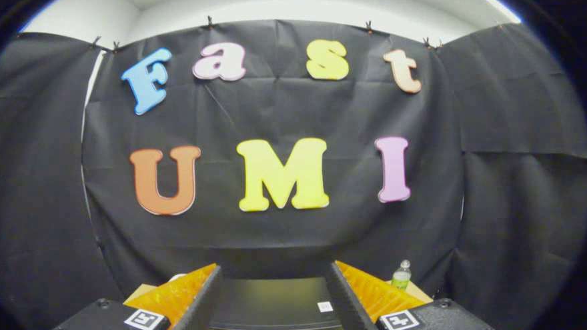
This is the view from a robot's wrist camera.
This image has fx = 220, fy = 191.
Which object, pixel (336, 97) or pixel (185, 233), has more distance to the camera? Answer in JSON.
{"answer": "pixel (336, 97)"}

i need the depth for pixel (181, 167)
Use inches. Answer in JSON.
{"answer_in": 30.4}

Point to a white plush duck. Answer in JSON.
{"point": null}

